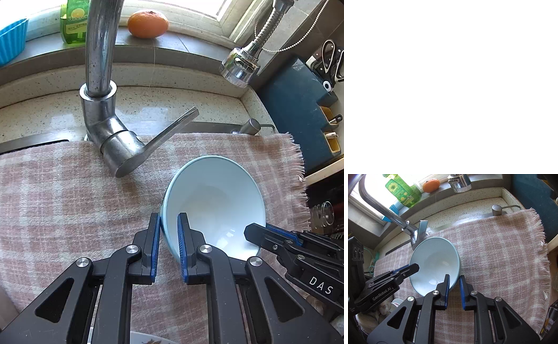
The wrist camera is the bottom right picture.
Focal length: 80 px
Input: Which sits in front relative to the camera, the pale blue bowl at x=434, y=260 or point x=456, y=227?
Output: pale blue bowl at x=434, y=260
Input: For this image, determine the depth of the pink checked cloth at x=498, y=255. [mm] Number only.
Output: 153
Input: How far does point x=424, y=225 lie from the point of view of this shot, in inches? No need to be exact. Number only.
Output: 6
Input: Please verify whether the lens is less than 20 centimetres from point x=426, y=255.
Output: yes
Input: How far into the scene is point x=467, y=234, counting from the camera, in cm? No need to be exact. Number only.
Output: 19
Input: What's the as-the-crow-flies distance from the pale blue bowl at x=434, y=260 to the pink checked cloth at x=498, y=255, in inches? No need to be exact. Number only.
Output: 5
